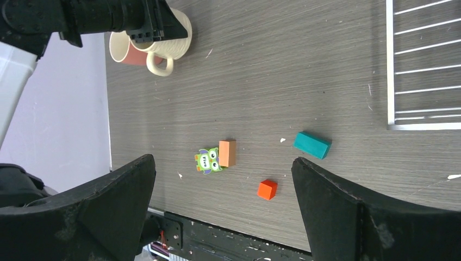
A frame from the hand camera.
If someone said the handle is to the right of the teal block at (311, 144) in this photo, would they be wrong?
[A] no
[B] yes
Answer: B
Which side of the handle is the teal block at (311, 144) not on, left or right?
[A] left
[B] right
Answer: A
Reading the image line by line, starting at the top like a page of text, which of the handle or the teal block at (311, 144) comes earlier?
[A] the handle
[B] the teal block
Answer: A
